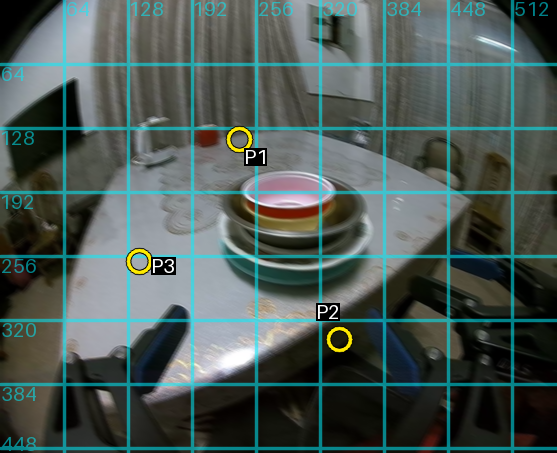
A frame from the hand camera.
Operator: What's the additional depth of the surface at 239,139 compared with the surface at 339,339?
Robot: 649 mm.
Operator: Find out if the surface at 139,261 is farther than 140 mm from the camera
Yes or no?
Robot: Yes.
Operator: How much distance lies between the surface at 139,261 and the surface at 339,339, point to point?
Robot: 296 mm.
